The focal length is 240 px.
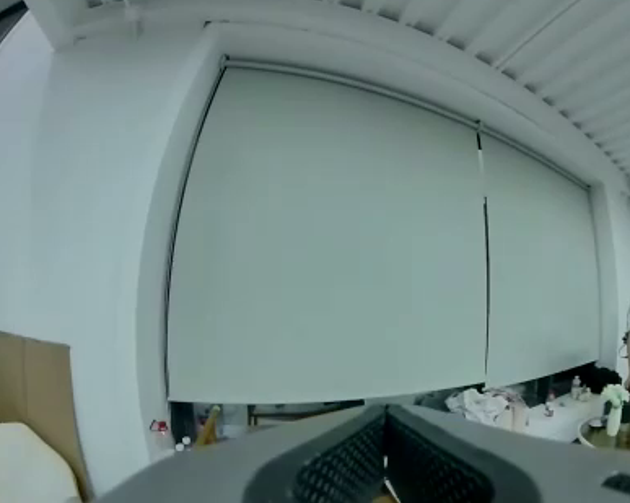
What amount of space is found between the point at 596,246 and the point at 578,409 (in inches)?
66.04

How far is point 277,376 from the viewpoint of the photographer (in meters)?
1.047

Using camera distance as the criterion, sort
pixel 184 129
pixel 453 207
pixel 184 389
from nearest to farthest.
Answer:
pixel 184 389
pixel 184 129
pixel 453 207

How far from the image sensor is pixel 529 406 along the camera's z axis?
3.905 ft

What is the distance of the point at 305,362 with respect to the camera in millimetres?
1069

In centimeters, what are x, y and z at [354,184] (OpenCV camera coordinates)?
(19.0, -34.7, 126.0)

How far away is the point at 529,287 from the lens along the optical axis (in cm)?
127.1

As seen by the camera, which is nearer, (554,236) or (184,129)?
(184,129)

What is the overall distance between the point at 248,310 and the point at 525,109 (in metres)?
2.217

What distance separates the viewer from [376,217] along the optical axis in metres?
1.237

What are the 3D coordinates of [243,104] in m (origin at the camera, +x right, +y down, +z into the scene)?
(-0.413, -0.787, 1.298)

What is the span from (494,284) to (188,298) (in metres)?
1.667

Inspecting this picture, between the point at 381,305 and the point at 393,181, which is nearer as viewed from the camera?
the point at 381,305

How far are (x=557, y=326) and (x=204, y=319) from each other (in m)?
2.351

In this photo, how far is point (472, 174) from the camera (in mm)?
1375

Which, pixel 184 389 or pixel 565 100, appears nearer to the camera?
pixel 184 389

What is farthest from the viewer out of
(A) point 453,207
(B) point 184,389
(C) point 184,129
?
(A) point 453,207

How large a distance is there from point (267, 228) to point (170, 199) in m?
0.464

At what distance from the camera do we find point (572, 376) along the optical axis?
4.091 feet

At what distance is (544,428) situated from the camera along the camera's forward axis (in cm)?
89.5

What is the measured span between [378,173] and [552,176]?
1756mm

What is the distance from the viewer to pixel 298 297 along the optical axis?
112.6cm

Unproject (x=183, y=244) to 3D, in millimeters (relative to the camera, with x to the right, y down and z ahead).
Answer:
(-603, -40, 1132)
